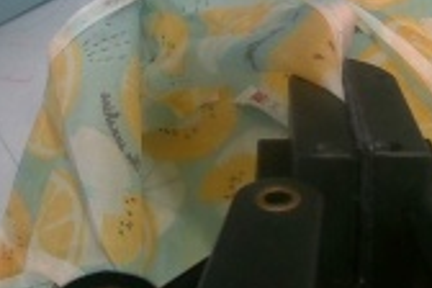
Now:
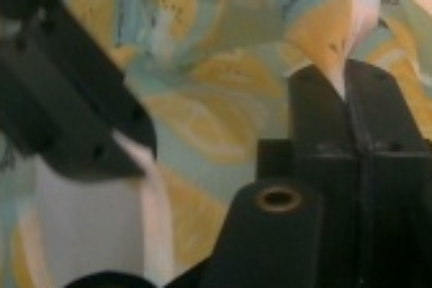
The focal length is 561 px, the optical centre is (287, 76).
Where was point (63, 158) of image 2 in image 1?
moved
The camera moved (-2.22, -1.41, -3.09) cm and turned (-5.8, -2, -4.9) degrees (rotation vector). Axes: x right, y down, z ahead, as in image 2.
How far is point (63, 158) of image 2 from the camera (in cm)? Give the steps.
Same point in image 1: it moved, so can't triangulate
Estimated depth ~ 11.0 cm
